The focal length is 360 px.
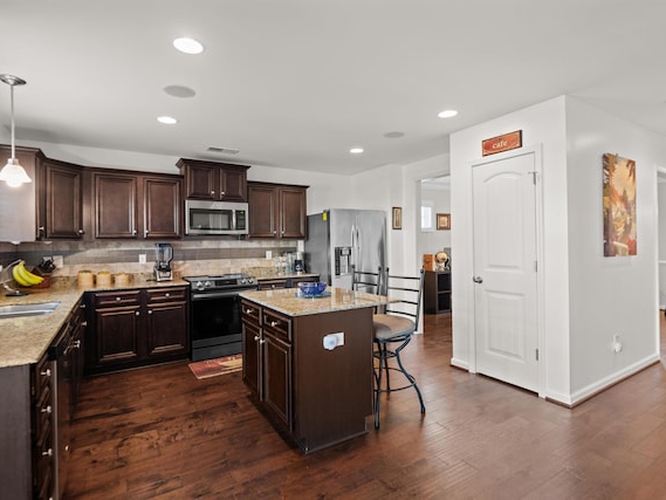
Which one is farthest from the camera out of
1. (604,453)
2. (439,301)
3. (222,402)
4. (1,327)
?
(439,301)

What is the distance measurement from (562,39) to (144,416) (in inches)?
150

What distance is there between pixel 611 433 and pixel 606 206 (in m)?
1.91

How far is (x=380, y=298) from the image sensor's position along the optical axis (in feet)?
8.80

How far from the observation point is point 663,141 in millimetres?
4132

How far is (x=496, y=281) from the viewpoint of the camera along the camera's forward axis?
3.49 metres

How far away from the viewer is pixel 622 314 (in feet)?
11.6

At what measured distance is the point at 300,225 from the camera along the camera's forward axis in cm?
534

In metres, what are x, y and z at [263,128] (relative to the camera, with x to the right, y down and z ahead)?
(-0.70, -1.23, 3.65)

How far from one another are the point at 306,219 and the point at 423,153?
1.89m

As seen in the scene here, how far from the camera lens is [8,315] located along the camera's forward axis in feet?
8.02

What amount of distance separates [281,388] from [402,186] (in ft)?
12.7

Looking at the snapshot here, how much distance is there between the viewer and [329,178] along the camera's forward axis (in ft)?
19.9

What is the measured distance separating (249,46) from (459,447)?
2.80m

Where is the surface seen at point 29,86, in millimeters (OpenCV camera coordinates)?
(-2219, -1199, 2601)

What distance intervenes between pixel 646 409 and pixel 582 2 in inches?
116

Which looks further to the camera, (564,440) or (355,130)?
(355,130)

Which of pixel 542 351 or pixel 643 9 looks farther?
pixel 542 351

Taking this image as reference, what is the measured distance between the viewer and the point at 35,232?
3.34m

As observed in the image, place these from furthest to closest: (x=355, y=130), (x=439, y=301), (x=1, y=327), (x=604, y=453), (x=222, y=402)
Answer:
(x=439, y=301), (x=355, y=130), (x=222, y=402), (x=604, y=453), (x=1, y=327)

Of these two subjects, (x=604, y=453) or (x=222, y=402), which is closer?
(x=604, y=453)

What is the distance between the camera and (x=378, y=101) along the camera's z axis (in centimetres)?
302

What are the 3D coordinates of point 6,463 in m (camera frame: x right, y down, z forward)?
(-1.22, 0.79, 1.32)
